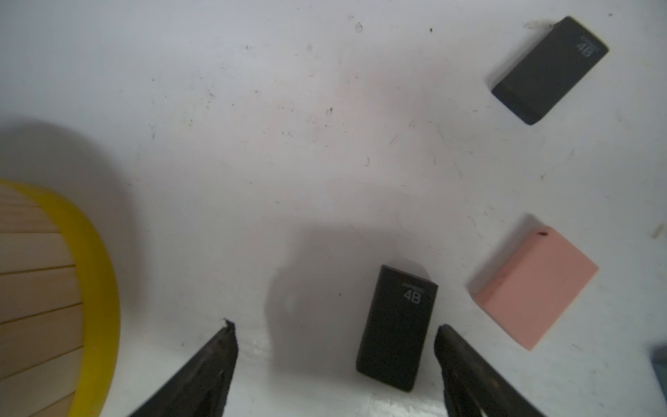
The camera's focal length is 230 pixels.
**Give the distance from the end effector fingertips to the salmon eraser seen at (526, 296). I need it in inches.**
About 3.3in straight-line.

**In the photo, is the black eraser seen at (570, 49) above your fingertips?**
Yes.

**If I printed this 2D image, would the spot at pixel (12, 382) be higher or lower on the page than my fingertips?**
The spot at pixel (12, 382) is lower in the 2D image.

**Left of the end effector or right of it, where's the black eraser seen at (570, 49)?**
Pretty sure it's right.

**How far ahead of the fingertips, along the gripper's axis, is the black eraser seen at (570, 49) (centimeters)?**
It's 6.5cm.

